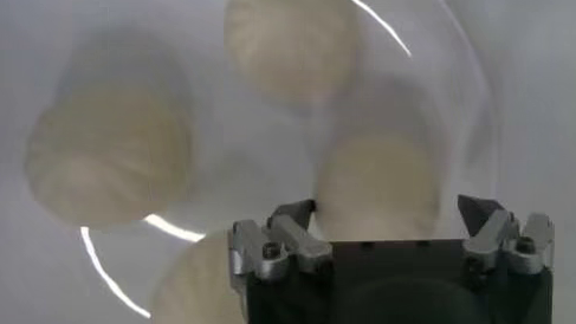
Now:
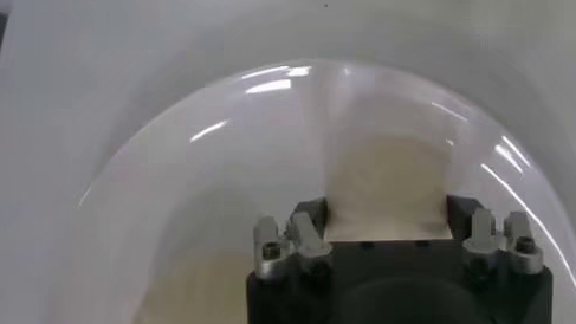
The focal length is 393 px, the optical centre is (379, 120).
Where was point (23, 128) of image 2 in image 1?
out of view
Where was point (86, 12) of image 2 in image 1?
out of view
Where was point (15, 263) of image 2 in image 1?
out of view
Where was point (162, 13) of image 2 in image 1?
out of view
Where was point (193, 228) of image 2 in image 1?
[101, 60]
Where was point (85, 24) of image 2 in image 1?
out of view
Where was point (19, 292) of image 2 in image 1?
out of view
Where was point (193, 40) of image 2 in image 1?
out of view
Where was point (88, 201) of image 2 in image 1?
out of view
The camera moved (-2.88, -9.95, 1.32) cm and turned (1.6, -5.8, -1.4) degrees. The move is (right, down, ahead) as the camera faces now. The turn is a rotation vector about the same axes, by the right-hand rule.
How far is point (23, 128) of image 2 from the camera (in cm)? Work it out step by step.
Same point in image 1: out of view, so can't triangulate
Depth ≈ 24.8 cm
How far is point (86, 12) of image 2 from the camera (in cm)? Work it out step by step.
Same point in image 1: out of view, so can't triangulate
Depth ≈ 25.7 cm
